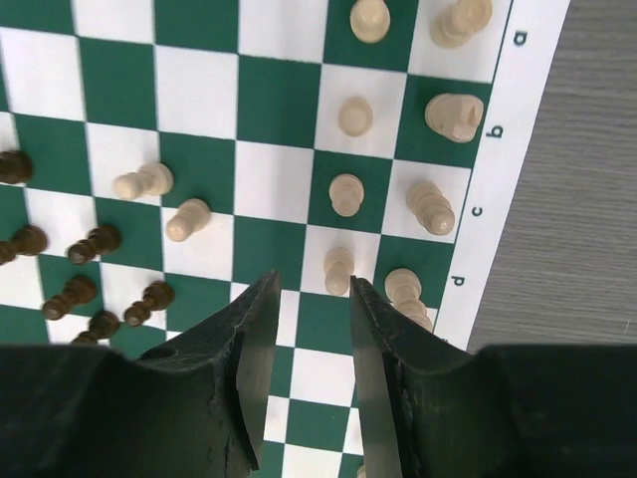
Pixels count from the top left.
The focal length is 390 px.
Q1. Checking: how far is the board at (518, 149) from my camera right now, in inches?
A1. 6.8 inches

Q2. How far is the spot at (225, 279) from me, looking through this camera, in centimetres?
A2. 20.8 centimetres

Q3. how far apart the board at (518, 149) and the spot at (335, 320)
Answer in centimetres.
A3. 12.2 centimetres

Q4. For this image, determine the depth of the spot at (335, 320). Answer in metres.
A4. 0.211 metres

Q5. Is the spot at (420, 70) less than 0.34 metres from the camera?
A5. yep

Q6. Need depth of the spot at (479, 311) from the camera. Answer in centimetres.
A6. 20.5 centimetres

